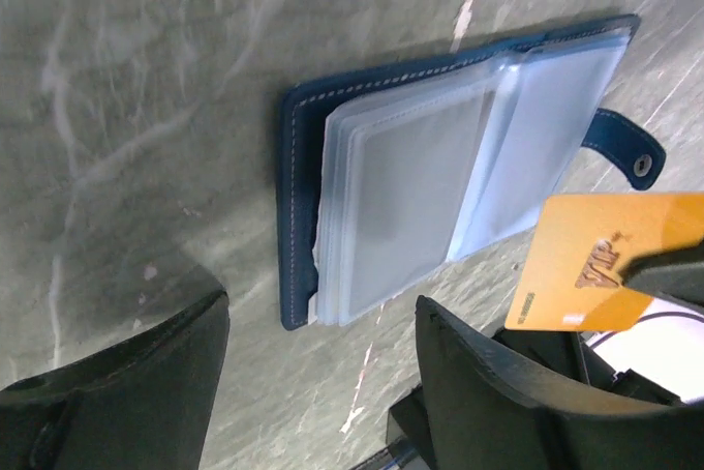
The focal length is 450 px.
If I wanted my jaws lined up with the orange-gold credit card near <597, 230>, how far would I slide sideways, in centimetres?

9.4 centimetres to the right.

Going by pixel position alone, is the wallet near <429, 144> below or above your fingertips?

Above.

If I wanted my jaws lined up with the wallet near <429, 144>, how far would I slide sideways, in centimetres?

3.4 centimetres to the right.

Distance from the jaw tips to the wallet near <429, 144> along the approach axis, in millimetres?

Approximately 33 millimetres.

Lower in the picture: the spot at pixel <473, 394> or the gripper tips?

The spot at pixel <473, 394>.

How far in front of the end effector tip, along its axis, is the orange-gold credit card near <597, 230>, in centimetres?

Approximately 2.1 centimetres.

